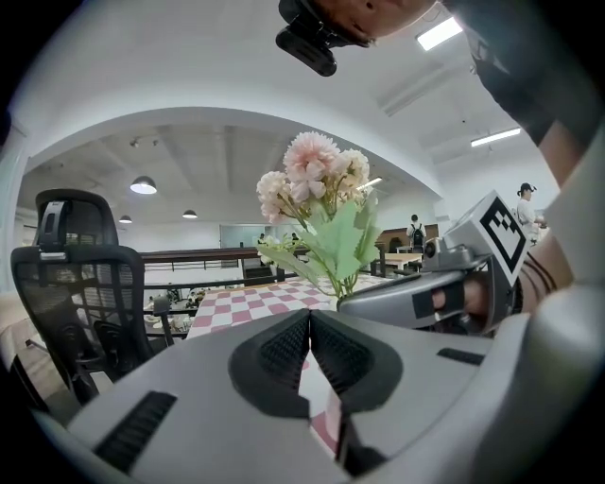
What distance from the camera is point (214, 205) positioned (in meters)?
4.997

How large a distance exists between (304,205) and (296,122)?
1.533 metres

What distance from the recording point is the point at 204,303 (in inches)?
21.22

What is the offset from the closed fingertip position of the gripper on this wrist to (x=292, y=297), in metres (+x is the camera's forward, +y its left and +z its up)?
(0.532, 0.069, -0.212)

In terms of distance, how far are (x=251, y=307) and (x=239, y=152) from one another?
388.0 cm

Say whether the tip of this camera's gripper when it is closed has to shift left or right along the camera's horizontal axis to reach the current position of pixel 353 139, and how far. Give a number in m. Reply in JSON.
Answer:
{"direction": "right", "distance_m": 0.592}

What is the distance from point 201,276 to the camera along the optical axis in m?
5.261

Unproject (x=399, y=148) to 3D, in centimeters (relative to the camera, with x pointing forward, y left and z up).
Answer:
(224.6, -186.1, 183.5)

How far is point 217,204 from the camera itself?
507.6 cm

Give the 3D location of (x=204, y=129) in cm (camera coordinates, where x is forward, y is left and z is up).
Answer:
(200.6, 196.7, 218.6)

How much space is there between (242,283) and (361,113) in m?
2.778

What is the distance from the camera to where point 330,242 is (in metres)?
0.127

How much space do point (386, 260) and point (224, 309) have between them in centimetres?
227.0

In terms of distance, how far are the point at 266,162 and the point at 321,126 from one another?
2921 millimetres

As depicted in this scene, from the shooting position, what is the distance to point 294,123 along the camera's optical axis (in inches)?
46.59

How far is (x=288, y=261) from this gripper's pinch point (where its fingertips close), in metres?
0.052

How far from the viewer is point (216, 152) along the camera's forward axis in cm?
287.0

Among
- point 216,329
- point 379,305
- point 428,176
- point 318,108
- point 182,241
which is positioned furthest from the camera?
point 182,241

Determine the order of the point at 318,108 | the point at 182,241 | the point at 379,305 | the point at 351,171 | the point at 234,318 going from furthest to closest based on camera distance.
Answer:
the point at 182,241, the point at 318,108, the point at 234,318, the point at 351,171, the point at 379,305

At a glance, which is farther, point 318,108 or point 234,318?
point 318,108

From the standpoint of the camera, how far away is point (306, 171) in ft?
0.441

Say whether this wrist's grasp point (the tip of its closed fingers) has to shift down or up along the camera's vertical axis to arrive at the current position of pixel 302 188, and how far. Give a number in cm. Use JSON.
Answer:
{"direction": "up", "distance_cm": 10.7}

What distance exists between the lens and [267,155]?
11.232 feet

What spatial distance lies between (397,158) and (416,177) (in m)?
0.898

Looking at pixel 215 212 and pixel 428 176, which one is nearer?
pixel 428 176

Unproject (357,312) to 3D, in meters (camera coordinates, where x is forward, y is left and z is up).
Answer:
(0.106, -0.043, -0.059)

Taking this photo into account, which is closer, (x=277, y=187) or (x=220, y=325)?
(x=277, y=187)
